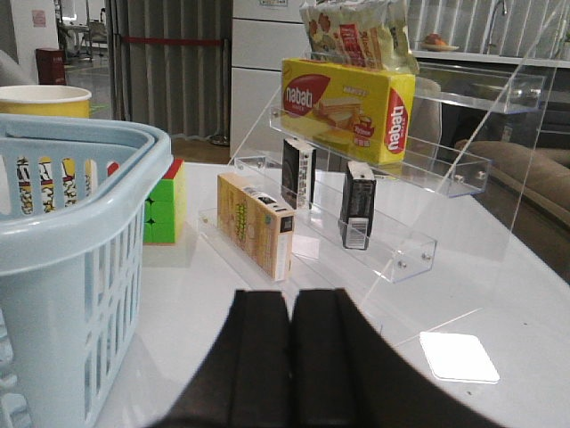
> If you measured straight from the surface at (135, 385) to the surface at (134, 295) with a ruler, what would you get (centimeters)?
Approx. 7.1 centimeters.
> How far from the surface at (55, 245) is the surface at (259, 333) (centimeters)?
Approx. 13.7 centimeters.
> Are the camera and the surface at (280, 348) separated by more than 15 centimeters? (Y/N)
N.
